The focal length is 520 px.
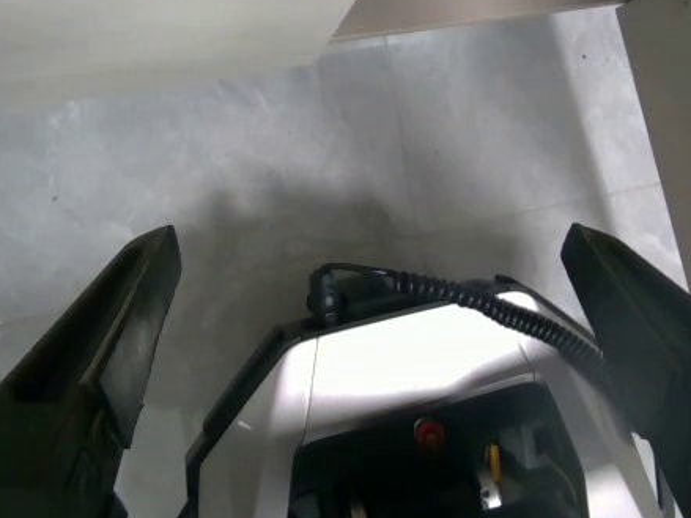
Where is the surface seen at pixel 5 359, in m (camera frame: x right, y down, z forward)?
(-0.417, 0.124, 0.614)

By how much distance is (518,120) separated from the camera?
0.735 m

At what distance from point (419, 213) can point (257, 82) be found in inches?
10.91

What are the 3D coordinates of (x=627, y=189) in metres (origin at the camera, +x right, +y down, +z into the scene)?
(0.437, -0.107, 0.796)

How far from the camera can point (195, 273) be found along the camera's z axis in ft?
2.150

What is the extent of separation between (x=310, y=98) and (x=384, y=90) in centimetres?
9.9

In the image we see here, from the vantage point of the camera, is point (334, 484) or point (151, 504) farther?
point (151, 504)

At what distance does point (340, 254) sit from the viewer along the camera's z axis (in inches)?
27.54

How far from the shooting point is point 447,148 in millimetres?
716

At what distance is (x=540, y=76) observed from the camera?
2.400 ft

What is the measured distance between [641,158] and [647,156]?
0.040 feet

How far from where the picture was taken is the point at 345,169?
68.3 cm

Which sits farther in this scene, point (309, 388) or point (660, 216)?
point (660, 216)

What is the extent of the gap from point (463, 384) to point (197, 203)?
385 mm

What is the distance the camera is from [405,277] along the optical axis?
1.613ft

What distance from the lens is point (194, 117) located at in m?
0.620

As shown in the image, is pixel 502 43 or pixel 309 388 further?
pixel 502 43

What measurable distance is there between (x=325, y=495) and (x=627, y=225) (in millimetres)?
633

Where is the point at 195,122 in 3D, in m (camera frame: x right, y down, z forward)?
(-0.181, -0.166, 0.621)

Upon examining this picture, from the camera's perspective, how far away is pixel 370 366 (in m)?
0.458

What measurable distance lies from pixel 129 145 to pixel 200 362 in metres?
0.292
